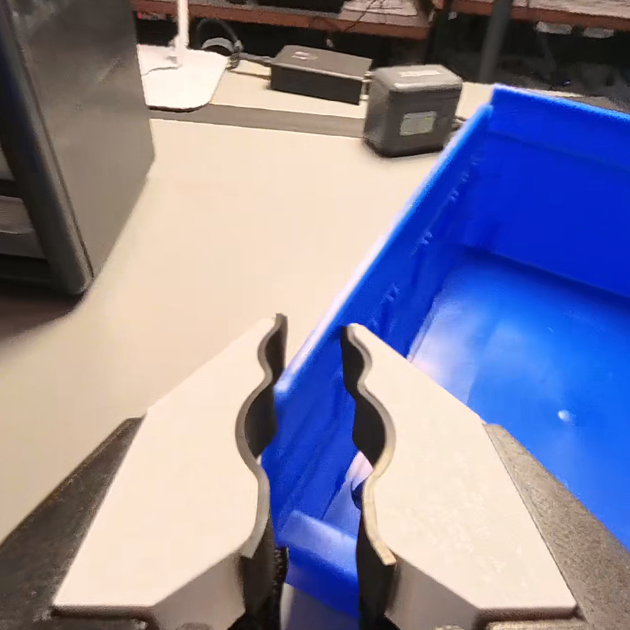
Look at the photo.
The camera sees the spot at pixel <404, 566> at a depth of 0.07 m.
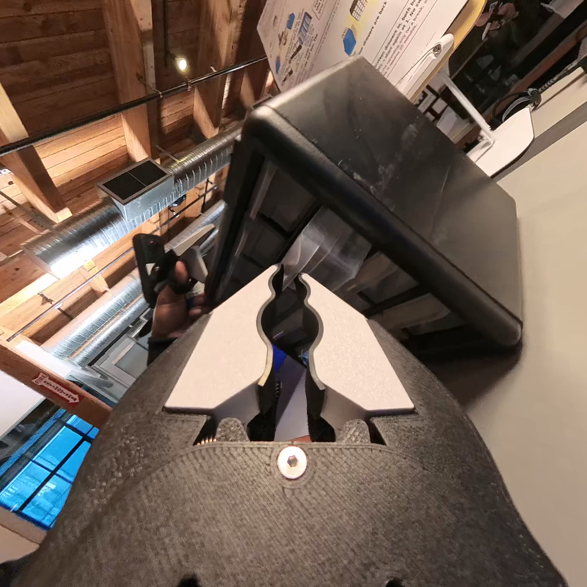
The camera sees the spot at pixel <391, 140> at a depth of 0.17 m.
